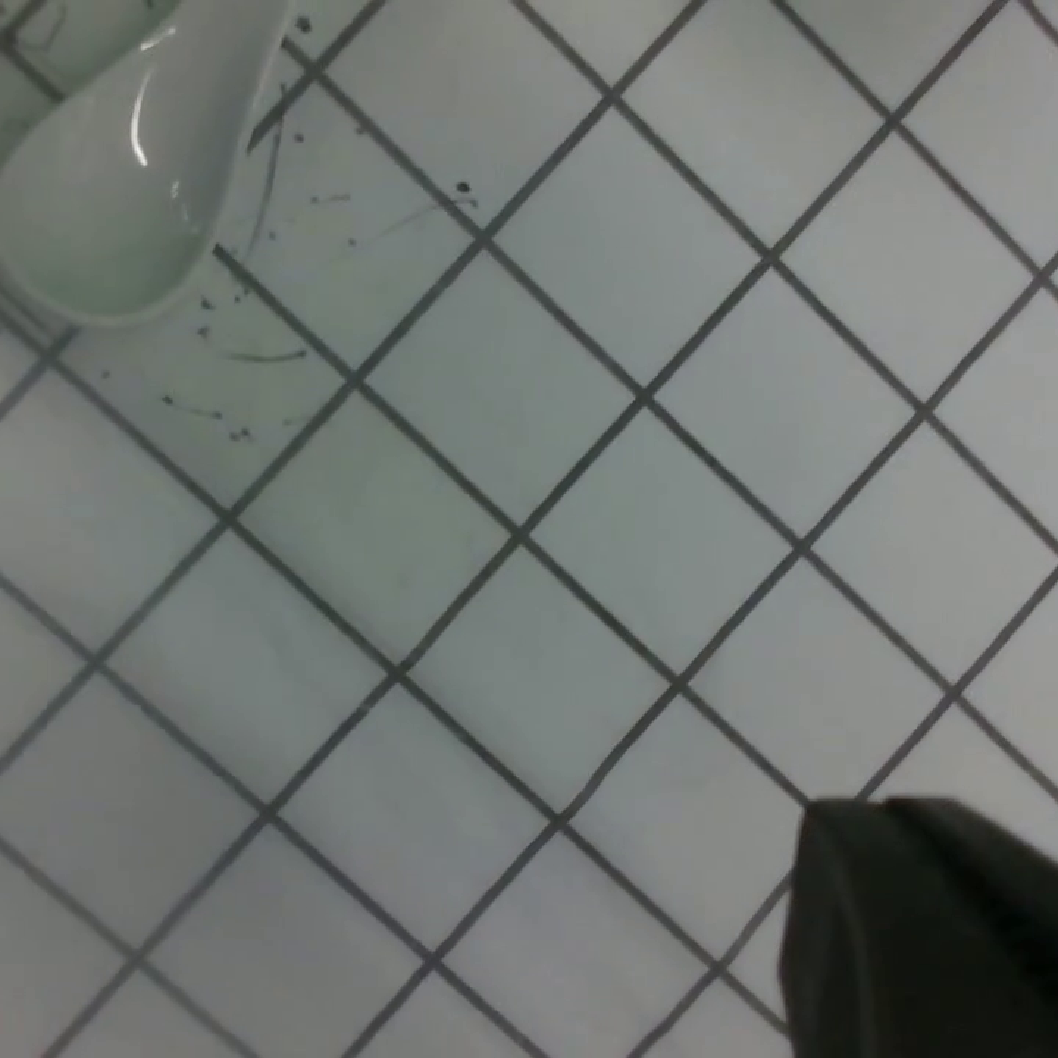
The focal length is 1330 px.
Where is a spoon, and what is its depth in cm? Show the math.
Location: (112, 188)
Endpoints: (45, 117), (233, 178)
Span in pixels = sqrt((233 - 45)^2 + (178 - 117)^2) = 198 px
True span ≈ 3.6 cm
Depth = focal length * true span / span in pixels = 1330 * 3.6 / 198 = 24.2 cm
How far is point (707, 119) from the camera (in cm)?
28.5
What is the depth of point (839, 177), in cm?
29.0
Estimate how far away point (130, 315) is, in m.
0.25
